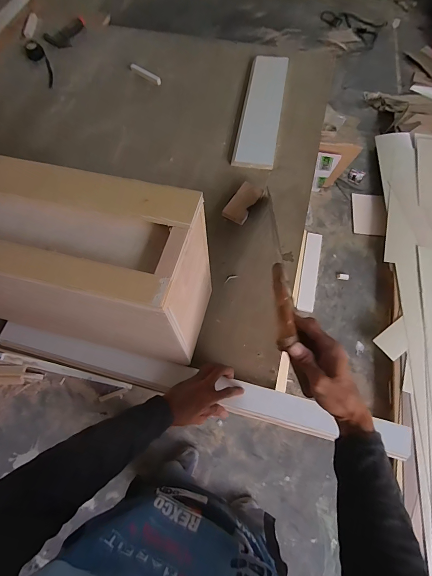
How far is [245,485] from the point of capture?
123.0cm

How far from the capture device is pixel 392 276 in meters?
1.532

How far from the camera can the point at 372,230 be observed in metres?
1.681

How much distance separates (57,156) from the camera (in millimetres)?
876

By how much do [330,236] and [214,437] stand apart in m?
1.177

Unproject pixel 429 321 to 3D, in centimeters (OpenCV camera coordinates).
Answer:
(98.4, 15.5, 141.0)

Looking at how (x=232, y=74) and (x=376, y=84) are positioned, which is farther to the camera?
(x=376, y=84)

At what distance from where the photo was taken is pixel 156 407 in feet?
1.761

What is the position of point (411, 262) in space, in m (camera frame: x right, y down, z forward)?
(0.980, -0.126, 1.538)

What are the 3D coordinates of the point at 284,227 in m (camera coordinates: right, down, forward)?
(0.169, -0.146, 0.761)

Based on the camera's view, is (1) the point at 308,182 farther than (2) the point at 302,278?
No

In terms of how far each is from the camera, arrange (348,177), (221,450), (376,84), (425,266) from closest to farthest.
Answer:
(221,450) < (425,266) < (348,177) < (376,84)

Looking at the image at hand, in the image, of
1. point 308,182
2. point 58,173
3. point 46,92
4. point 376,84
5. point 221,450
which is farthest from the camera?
point 376,84

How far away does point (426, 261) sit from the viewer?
59.99 inches

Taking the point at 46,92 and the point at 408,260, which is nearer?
the point at 46,92

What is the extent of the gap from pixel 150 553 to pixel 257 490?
103.8 centimetres

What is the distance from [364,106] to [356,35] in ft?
1.884

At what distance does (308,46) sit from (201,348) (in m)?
2.499

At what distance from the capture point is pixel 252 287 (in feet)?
2.348

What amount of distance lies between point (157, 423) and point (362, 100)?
2357 mm

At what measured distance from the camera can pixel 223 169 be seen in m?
0.866

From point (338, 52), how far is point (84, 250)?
8.545 feet

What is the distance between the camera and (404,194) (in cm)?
167.2
